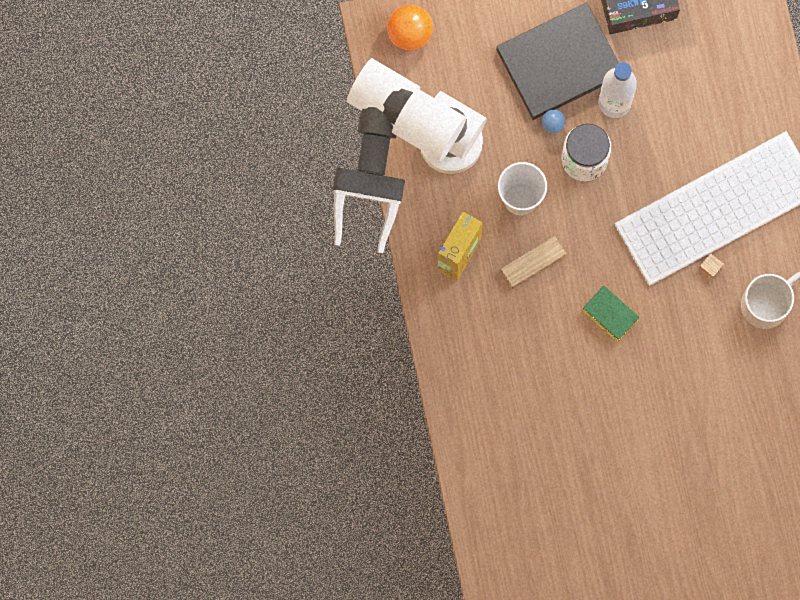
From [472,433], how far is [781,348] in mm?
576

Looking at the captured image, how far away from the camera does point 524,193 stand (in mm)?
5358

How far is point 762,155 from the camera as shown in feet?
17.564

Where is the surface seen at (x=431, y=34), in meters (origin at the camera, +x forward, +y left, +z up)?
(5.377, -0.057, 0.483)

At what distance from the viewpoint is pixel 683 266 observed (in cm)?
532.3

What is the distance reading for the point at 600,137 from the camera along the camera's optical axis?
5257mm

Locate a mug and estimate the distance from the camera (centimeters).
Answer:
(768, 300), 532.0 centimeters

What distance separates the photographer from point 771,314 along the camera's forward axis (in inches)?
209.29

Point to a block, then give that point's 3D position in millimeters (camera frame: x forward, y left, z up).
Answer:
[533,262], at (5318, -240, 67)

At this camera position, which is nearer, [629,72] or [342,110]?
[629,72]

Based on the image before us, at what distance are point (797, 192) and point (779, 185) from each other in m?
0.035

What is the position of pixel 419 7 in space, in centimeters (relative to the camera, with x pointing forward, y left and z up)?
(536.6, -3.5, 53.1)

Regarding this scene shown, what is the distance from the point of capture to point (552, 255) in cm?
532.0

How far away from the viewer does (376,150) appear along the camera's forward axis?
16.331 feet

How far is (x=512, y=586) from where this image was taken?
5.240 meters

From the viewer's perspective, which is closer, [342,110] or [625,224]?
[625,224]

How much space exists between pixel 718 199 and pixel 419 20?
2.066ft

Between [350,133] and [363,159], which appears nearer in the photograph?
[363,159]

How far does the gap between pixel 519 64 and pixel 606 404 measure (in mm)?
639
